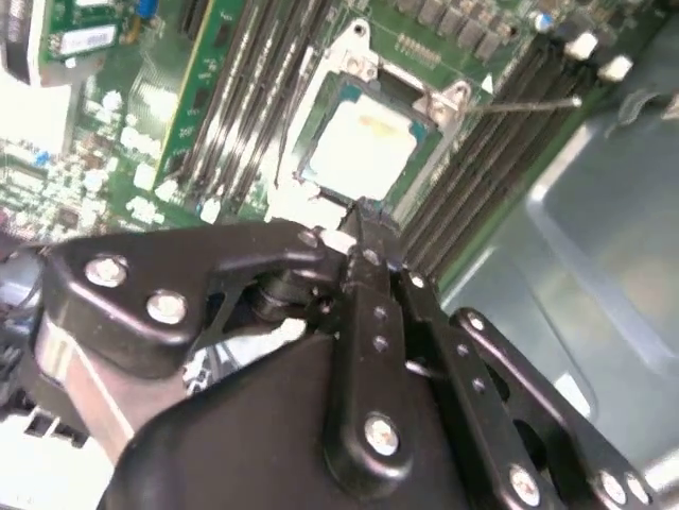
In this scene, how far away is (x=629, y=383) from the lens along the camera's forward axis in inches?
5.48

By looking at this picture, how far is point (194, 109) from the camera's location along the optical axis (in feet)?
0.620

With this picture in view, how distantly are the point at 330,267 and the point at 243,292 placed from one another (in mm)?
24

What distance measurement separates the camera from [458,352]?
9.4 centimetres

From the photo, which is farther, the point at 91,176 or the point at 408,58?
the point at 91,176

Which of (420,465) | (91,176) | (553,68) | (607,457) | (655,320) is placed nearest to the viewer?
(420,465)

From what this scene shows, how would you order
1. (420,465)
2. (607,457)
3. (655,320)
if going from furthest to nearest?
(655,320)
(607,457)
(420,465)

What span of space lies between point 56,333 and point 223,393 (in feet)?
0.095

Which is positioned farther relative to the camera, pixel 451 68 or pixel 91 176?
pixel 91 176

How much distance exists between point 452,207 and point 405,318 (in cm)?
13.7

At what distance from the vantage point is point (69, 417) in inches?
2.94

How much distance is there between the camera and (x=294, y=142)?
21.4 centimetres

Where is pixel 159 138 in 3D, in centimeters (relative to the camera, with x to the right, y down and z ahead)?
(-9.1, -5.9, 21.5)

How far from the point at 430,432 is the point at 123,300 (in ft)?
0.188

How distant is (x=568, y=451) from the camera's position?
0.089m

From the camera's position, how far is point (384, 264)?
0.127 metres

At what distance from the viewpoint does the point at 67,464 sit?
0.236 metres

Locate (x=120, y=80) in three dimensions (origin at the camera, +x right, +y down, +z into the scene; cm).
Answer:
(-10.4, -8.3, 20.0)

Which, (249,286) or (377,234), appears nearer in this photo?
(249,286)

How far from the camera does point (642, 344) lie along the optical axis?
0.140 meters

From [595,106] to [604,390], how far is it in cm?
13.6

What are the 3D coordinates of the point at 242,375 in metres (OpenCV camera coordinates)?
(-0.016, 0.020, 0.069)

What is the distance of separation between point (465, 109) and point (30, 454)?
0.296 meters
